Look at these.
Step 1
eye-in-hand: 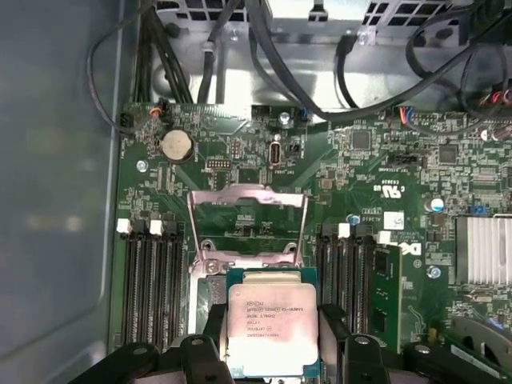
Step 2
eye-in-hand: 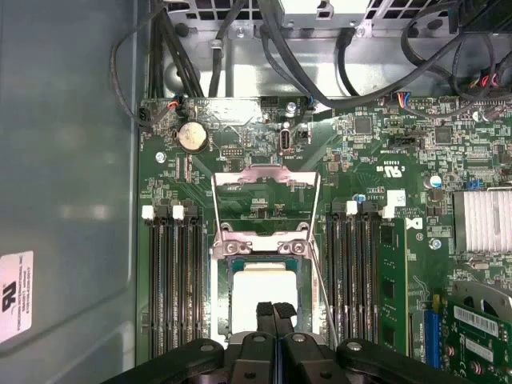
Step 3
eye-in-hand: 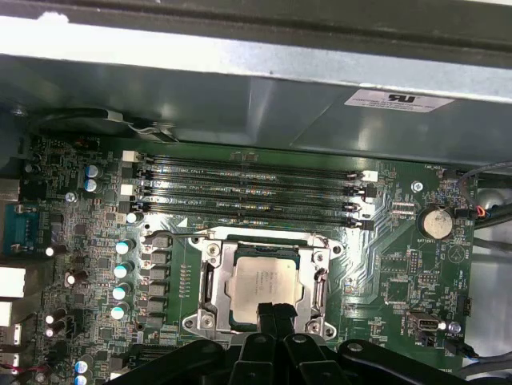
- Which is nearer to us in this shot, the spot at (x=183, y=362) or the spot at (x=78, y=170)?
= spot at (x=183, y=362)
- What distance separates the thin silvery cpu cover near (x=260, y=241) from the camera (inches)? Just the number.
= 8
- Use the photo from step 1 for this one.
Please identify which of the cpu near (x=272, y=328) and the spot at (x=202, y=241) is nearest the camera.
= cpu near (x=272, y=328)
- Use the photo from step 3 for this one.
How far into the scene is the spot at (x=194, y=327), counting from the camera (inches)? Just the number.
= 8
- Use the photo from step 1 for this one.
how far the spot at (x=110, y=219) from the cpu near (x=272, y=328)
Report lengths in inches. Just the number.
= 5
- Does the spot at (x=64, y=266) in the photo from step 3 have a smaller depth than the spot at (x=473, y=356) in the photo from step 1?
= No
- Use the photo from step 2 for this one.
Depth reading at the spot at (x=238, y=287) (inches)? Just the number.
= 8
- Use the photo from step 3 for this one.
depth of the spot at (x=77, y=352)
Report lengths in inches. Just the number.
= 8
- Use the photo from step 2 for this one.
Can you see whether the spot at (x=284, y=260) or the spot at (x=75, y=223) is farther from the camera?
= spot at (x=284, y=260)
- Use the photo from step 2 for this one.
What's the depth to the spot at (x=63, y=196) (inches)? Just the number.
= 6
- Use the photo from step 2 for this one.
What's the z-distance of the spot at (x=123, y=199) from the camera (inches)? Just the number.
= 8
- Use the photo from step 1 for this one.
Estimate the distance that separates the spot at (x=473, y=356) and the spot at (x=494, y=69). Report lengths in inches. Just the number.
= 8
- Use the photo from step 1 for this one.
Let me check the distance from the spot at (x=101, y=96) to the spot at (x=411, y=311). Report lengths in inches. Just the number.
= 9
